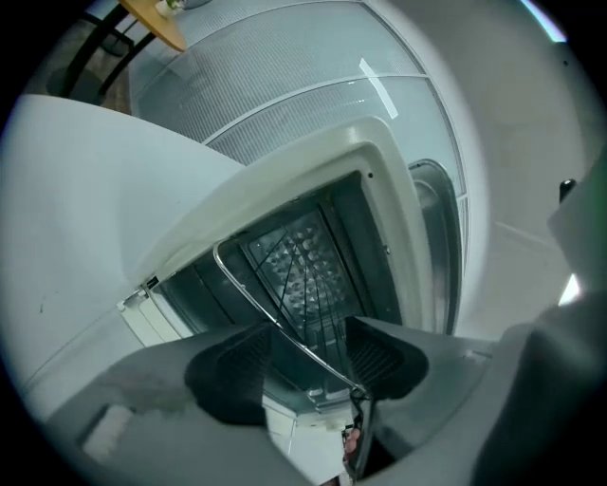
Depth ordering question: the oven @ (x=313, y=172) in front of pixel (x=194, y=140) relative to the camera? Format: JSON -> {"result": true}
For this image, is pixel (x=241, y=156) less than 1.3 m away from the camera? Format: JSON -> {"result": true}
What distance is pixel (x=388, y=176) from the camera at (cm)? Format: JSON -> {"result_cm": 7.1}
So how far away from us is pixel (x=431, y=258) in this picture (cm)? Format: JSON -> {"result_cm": 8.1}
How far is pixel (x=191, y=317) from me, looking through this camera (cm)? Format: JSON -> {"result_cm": 12.4}
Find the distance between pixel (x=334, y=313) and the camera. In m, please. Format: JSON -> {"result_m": 0.373}
